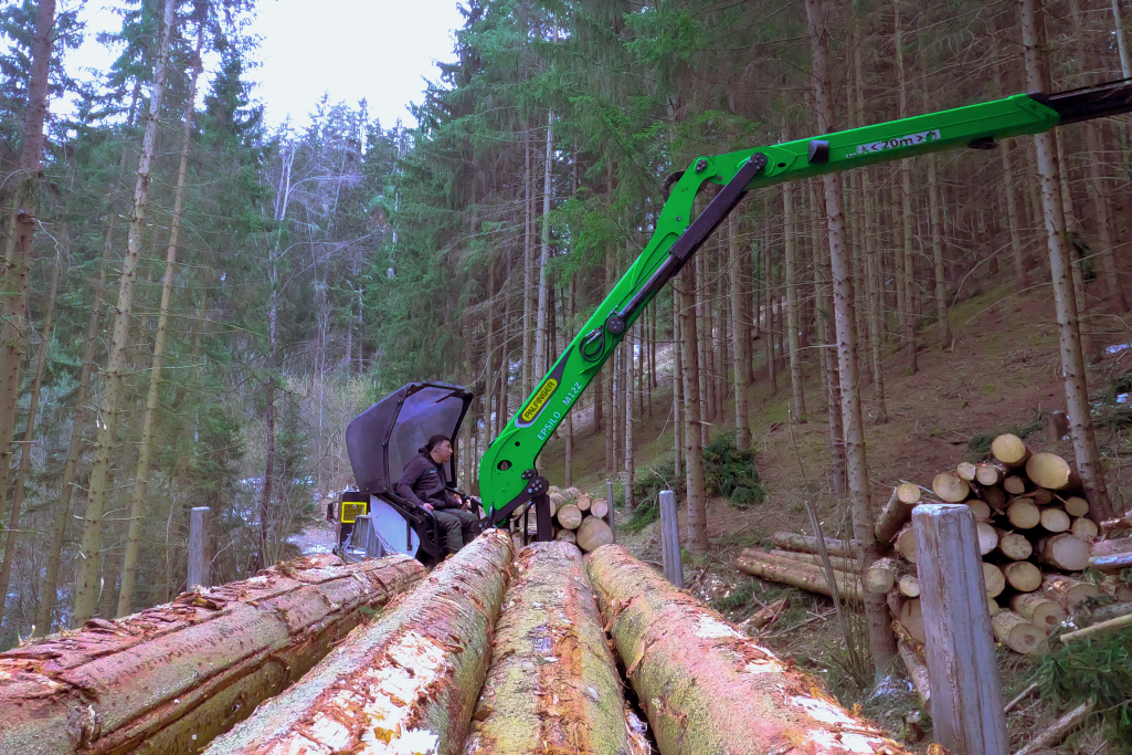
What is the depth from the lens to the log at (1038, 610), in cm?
519.1
